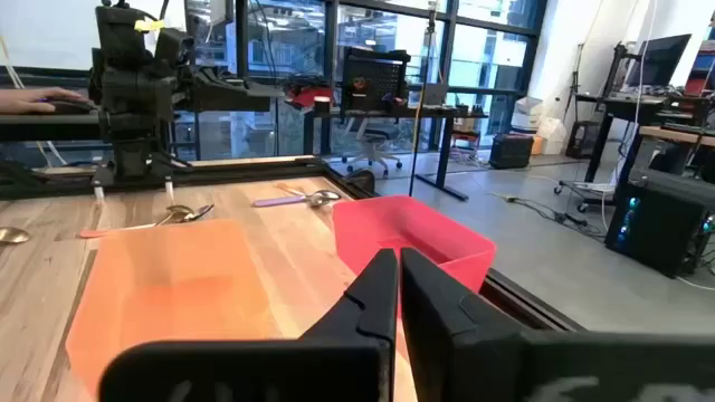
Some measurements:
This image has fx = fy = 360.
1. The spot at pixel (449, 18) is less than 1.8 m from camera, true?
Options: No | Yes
No
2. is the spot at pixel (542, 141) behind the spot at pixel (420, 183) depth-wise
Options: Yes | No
Yes
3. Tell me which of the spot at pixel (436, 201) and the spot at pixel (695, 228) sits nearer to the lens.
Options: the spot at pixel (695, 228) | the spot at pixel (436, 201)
the spot at pixel (695, 228)
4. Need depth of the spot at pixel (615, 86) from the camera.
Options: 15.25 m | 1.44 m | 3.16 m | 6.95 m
3.16 m
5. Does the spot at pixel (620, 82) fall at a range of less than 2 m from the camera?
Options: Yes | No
No
